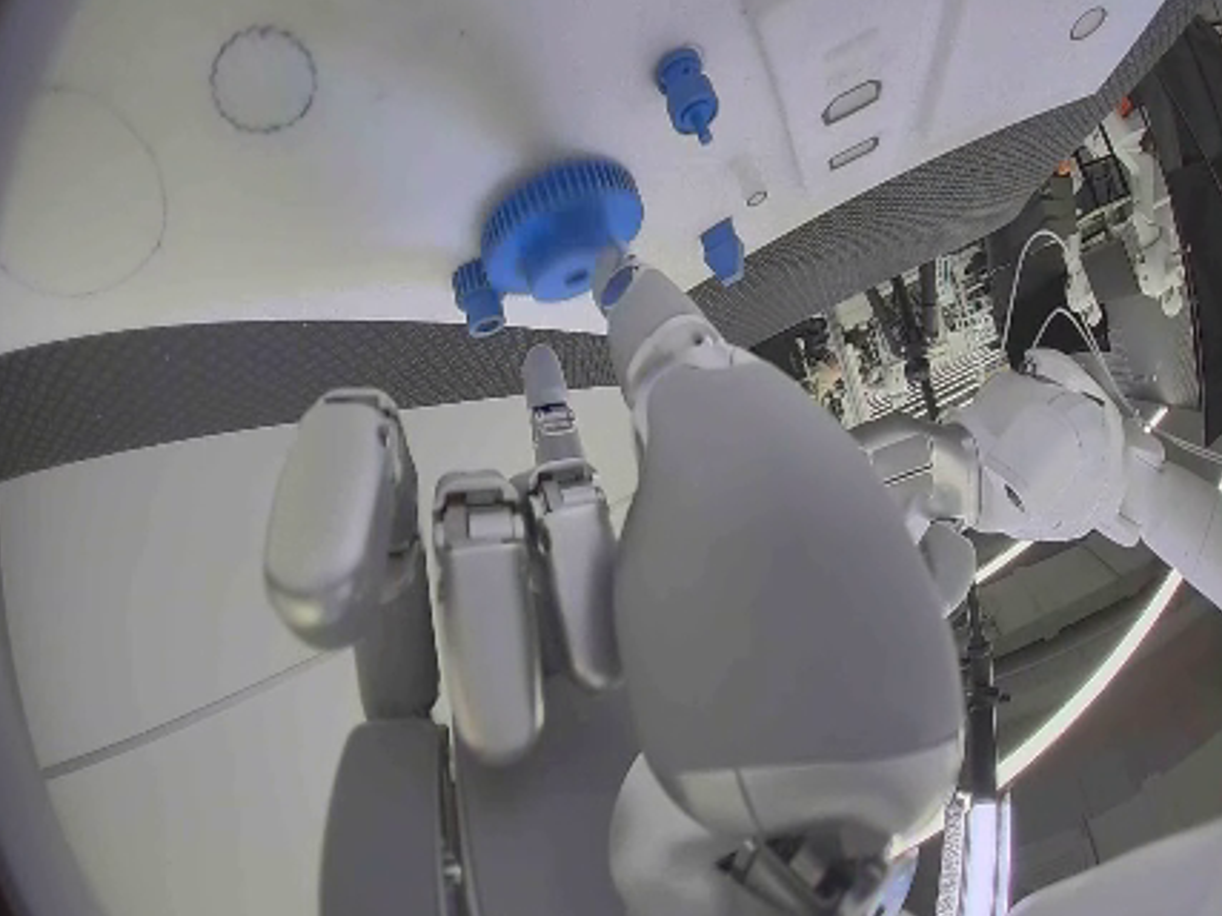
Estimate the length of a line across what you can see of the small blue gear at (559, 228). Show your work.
Actual span ≈ 5.9 cm
Opposite edges: (499, 289), (623, 166)
Apparent span = √((623 − 499)² + (289 − 166)²) = 175 px
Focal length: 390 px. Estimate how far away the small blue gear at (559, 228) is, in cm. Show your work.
Depth = focal length × actual span ÷ apparent span = 390 × 5.9 ÷ 175 = 13.1 cm
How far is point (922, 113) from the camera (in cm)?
13.1
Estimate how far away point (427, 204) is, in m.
0.103
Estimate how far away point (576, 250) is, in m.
0.129
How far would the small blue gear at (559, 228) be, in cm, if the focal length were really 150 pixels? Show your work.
Depth = focal length × actual span ÷ apparent span = 150 × 5.9 ÷ 175 = 5.1 cm
